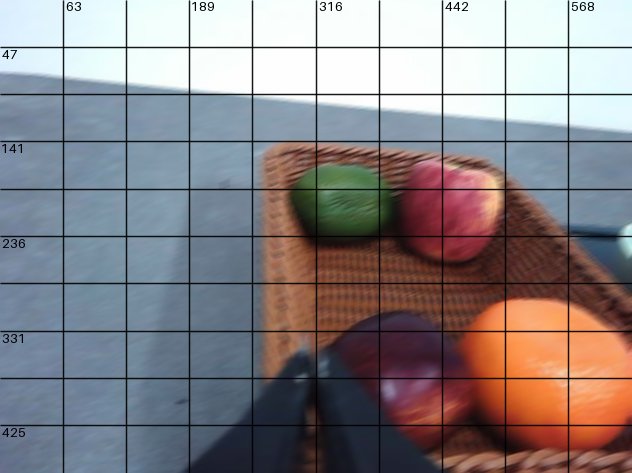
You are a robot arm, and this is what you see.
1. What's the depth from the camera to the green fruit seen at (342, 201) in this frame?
13.7 inches
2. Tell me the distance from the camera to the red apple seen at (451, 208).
13.2 inches
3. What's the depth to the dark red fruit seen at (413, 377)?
7.7 inches
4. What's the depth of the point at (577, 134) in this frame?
29.8 inches
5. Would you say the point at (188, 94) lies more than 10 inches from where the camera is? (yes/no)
Yes
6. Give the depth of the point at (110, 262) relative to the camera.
13.7 inches
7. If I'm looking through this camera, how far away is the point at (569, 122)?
30.3 inches
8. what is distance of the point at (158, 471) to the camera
8.7 inches
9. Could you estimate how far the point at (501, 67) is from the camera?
28.2 inches
